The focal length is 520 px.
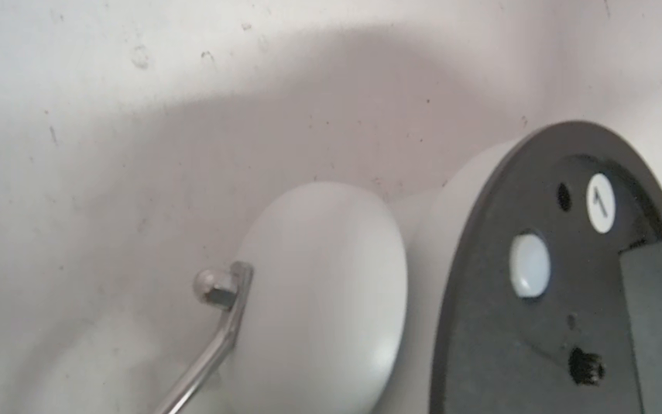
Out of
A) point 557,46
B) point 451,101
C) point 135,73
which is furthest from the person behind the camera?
point 557,46

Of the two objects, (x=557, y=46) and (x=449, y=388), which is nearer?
(x=449, y=388)

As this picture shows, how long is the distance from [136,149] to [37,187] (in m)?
0.022

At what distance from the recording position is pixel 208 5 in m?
0.129

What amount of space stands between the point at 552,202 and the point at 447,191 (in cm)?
2.6

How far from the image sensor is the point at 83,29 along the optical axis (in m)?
0.108

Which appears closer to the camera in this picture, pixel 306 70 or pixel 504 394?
pixel 504 394

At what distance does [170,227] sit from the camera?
115 mm

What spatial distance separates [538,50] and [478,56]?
0.048 meters

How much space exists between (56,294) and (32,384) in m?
0.016

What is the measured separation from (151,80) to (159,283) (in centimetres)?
4.3

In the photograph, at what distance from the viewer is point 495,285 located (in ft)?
0.311

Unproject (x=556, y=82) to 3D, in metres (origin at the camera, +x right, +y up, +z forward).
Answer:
(0.098, 0.051, 0.244)

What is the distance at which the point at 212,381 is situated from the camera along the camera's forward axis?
4.53 inches

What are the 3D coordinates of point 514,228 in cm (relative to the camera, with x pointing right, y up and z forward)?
(3.4, -0.4, 10.2)

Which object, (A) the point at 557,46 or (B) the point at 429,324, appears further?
(A) the point at 557,46

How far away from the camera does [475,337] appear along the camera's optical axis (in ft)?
0.291

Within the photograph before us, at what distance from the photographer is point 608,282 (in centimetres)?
12.5

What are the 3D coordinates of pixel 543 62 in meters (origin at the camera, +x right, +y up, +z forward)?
(0.091, 0.058, 0.239)

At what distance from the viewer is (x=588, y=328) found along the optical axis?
116 millimetres

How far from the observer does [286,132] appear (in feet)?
0.459

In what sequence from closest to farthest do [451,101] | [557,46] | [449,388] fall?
[449,388]
[451,101]
[557,46]

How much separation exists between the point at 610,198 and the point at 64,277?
0.124 m
